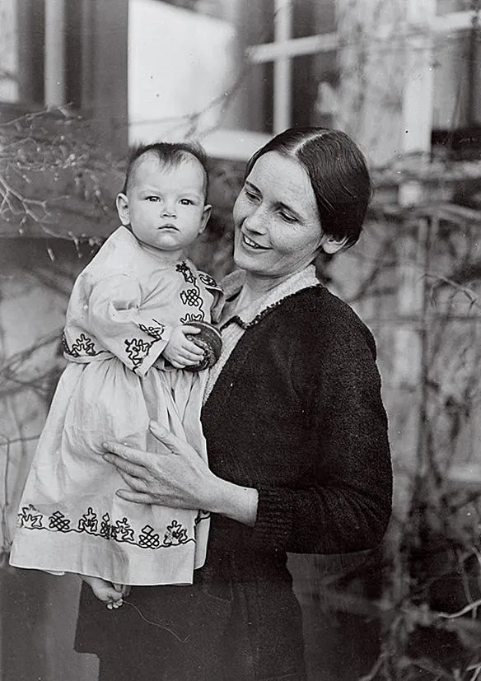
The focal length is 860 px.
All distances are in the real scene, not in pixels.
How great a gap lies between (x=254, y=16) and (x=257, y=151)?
20 cm

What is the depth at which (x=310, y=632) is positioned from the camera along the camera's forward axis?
1.27 meters

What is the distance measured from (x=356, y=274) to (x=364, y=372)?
17 centimetres

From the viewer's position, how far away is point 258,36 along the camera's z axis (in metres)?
1.24

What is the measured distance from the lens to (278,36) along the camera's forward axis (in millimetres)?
1235

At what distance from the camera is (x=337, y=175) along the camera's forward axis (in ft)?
3.77

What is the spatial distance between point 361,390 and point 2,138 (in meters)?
0.65

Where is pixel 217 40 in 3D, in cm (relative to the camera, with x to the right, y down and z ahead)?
(-3, -43, 123)

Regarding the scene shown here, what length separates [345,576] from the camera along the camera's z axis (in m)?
1.29

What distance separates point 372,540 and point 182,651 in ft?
1.04

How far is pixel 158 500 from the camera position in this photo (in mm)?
1162

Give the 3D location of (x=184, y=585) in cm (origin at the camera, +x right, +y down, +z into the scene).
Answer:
(-8, 34, 119)

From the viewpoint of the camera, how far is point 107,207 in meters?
1.27

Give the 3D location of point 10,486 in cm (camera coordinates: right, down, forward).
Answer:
(-35, 22, 131)

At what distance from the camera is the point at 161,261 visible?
1.18 meters

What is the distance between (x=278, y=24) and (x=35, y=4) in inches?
14.3

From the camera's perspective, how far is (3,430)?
1.33 meters

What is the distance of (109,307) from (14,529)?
1.30 ft
